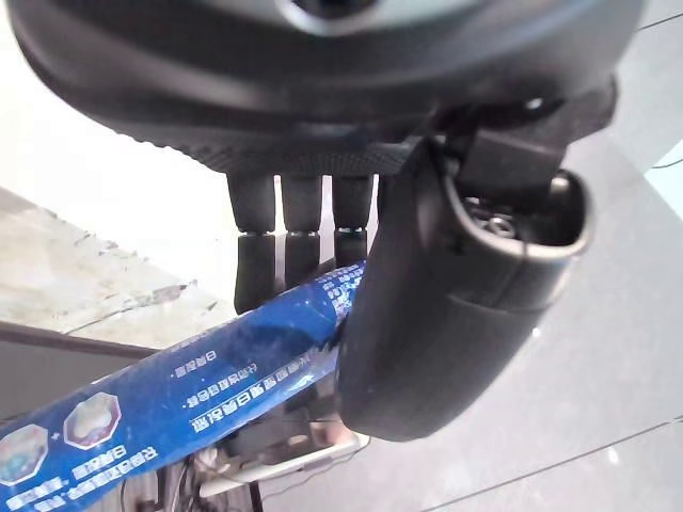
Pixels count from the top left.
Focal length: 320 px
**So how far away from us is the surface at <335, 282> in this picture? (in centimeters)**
13.7

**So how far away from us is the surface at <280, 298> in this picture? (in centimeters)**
13.4

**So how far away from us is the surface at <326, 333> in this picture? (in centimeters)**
12.4

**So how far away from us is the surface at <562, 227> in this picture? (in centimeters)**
5.3

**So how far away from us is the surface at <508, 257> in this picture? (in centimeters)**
4.8

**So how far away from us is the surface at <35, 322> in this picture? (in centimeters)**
28.1

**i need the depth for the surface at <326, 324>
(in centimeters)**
12.6

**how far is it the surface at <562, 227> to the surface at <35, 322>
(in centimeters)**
38.6

